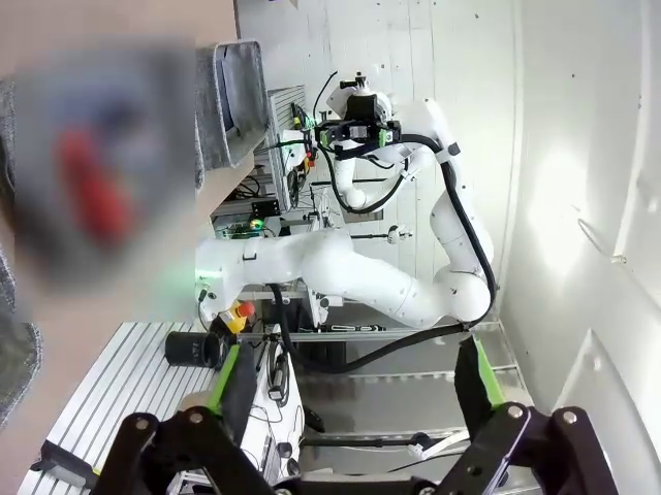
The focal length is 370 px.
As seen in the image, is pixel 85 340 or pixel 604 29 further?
pixel 604 29

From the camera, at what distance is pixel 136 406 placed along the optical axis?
608 mm

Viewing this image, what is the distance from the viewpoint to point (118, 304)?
1.351 ft

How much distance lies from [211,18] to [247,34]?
9.344 ft

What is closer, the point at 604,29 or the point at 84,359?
the point at 84,359

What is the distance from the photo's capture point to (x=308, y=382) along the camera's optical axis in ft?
11.26

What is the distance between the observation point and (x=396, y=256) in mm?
3917

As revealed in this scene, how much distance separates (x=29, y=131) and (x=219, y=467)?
0.27 m

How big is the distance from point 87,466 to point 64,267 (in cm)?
36.0

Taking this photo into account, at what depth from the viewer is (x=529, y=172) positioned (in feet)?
10.01

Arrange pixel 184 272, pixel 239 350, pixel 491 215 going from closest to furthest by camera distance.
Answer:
pixel 239 350 < pixel 184 272 < pixel 491 215

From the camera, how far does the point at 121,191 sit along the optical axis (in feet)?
1.18

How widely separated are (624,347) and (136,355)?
2.35m

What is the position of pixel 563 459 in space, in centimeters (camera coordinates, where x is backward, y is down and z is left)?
(-7.9, 5.7, -6.3)

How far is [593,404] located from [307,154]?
2.46 metres

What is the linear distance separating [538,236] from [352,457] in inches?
93.18

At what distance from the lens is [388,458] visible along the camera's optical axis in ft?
8.03

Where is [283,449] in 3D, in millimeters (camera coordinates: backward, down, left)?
(-1155, 667, 178)

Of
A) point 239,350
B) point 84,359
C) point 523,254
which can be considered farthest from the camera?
point 523,254

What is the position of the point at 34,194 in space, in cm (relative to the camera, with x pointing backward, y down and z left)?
(-22.7, -4.8, 24.0)

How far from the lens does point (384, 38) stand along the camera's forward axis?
9.611 ft

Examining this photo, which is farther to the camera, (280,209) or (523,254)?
(523,254)

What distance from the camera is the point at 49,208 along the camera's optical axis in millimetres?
236
